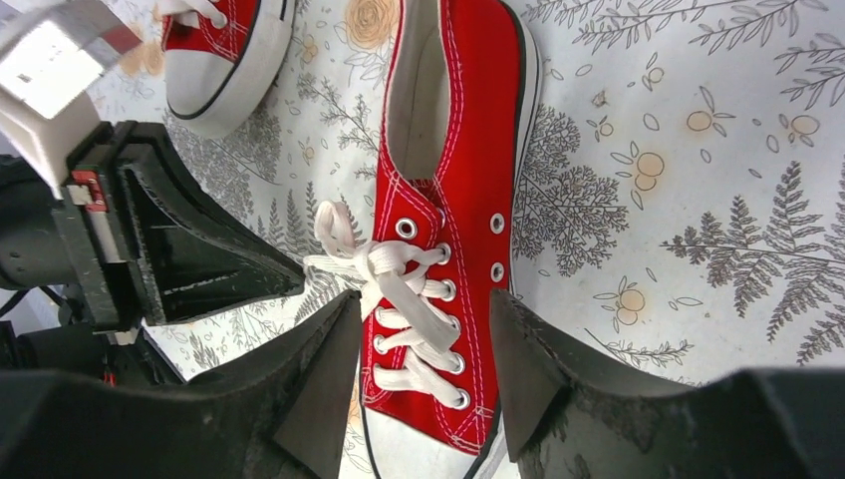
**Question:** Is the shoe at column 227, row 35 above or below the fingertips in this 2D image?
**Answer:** Above.

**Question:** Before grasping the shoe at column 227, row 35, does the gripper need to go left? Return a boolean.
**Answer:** True

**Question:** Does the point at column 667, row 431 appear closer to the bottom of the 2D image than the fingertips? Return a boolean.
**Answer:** True.

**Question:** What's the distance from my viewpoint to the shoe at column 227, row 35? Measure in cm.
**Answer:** 26.7 cm.

